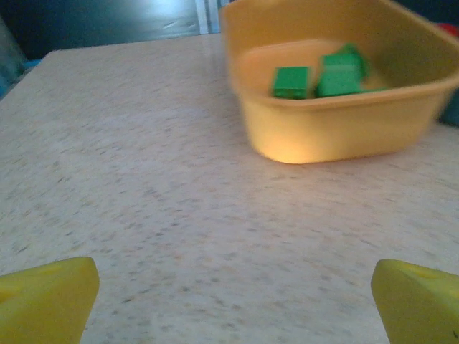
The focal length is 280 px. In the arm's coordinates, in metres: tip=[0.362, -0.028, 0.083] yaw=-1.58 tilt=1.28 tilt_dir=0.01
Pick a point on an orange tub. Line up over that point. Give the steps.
Orange tub: pixel (268, 34)
Going straight down, the gripper lands at: (243, 336)
Error right in the picture ≈ 0.042 m
Error up in the picture ≈ 0.332 m
Picture right, in the arm's axes = (cos(yaw), sin(yaw)) = (cos(-1.58), sin(-1.58)) = (-0.009, -1.000)
Picture up, in the arm's axes = (-sin(yaw), cos(yaw)) = (1.000, -0.009)
Move = error right · picture right + error up · picture up = 0.042 · (-0.009, -1.000) + 0.332 · (1.000, -0.009) = (0.332, -0.045) m
Goal = tip + move = (0.362, -0.028) + (0.332, -0.045) = (0.694, -0.073) m
Distance to move = √(0.332² + (-0.045)²) = 0.335 m
Lined up already (within 0.02 m)? 0.335 ≥ 0.02, so no
